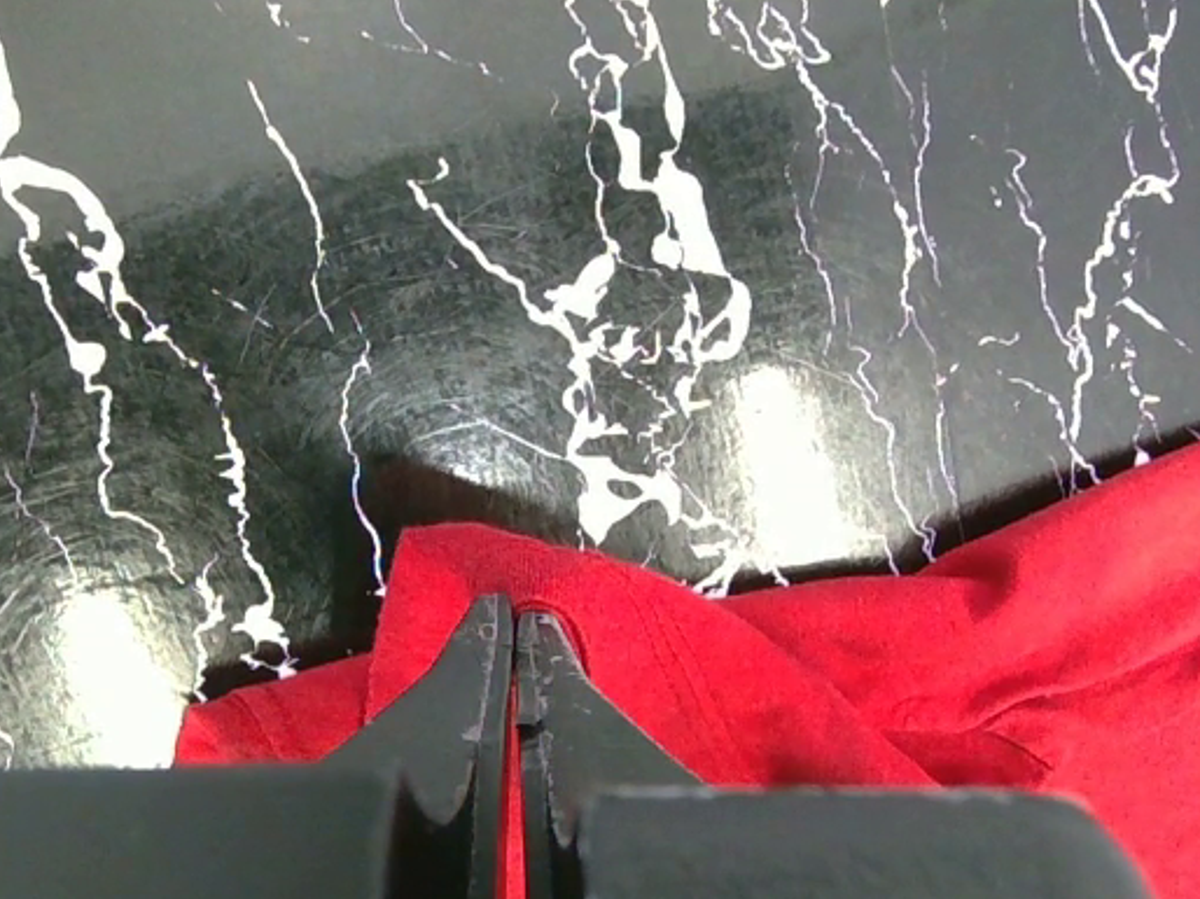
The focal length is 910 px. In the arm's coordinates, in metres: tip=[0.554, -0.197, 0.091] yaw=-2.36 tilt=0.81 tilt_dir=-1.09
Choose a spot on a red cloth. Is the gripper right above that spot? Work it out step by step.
Red cloth: at (1082, 654)
Going straight down, the gripper lands at: (459, 582)
Error right in the image ~ 0.188 m
Error up in the image ~ -0.033 m
Image right, in the arm's axes = (cos(yaw), sin(yaw)) = (cos(-2.36), sin(-2.36)) = (-0.710, -0.704)
Image up, in the arm's axes = (-sin(yaw), cos(yaw)) = (0.704, -0.710)
Move = error right * image right + error up * image up = 0.188 * (-0.710, -0.704) + (-0.033) * (0.704, -0.710) = (-0.157, -0.109) m
Target = tip + move = (0.554, -0.197) + (-0.157, -0.109) = (0.397, -0.306) m
Length of the move = sqrt((-0.157)**2 + (-0.109)**2) = 0.191 m
Lined up (within 0.02 m)? 0.191 >= 0.02, so no
